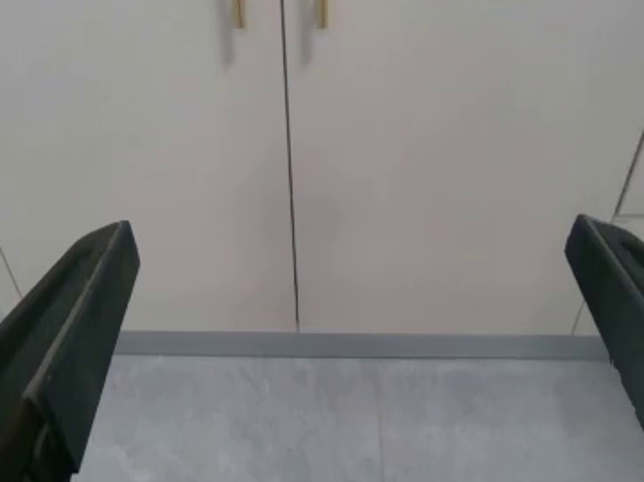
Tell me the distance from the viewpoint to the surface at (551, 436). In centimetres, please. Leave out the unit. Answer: 84.1
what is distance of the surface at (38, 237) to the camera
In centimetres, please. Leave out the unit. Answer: 75.8
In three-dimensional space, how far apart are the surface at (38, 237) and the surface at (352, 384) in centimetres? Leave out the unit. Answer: 50.9
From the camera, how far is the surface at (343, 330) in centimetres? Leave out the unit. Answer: 86.4
